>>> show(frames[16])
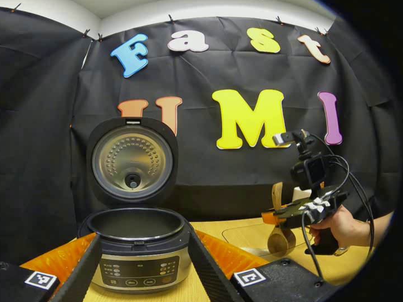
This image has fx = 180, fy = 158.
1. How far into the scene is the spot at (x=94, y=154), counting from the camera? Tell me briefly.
It's 13.3in away.
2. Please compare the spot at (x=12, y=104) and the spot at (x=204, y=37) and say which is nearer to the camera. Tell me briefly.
That would be the spot at (x=12, y=104).
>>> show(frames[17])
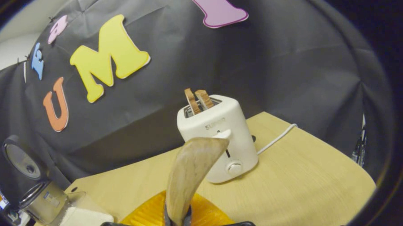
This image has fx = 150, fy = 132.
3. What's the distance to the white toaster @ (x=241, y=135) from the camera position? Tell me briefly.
11.2in.
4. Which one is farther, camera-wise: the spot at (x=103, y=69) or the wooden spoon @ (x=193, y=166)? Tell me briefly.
The spot at (x=103, y=69).
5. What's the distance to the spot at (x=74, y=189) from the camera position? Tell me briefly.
That's 18.4in.
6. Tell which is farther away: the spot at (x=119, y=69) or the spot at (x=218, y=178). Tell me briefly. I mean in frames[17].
It's the spot at (x=119, y=69).
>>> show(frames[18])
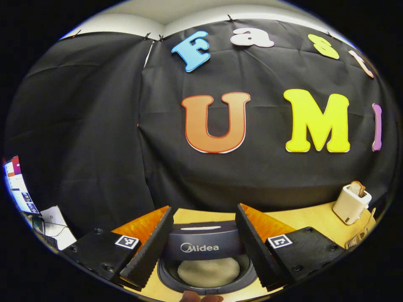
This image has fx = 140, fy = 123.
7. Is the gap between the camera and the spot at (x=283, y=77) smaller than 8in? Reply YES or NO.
NO.
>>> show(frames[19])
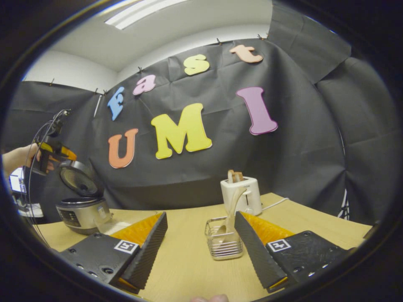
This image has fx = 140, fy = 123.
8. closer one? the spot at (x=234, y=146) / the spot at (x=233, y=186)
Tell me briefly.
The spot at (x=233, y=186) is closest.
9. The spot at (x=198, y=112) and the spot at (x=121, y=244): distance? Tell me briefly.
About 31.1in, straight-line.
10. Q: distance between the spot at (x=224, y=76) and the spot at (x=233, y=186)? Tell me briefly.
Just about 30.6in.
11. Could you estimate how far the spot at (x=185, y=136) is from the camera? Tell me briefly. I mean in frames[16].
The depth is 30.0in.
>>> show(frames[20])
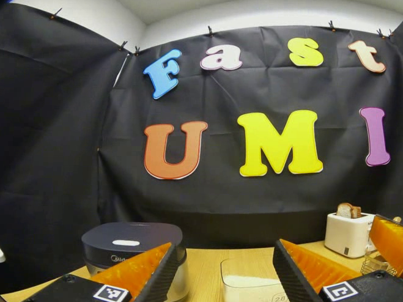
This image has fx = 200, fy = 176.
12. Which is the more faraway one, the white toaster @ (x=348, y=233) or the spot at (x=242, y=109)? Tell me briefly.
The spot at (x=242, y=109), I'd say.
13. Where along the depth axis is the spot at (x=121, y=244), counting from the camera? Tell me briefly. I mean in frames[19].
Somewhere near 2.3in.
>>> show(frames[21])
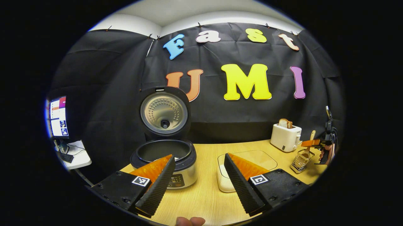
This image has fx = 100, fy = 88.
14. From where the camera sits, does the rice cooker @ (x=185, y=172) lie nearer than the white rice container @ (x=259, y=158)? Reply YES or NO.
YES.
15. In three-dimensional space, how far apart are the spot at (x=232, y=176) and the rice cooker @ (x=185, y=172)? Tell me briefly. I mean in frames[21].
6.2in
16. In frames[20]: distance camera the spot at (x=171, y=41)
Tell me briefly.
45.2in, roughly.
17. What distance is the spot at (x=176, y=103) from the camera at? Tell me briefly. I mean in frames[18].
Roughly 25.1in.
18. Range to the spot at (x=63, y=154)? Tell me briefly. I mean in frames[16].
26.7in, roughly.
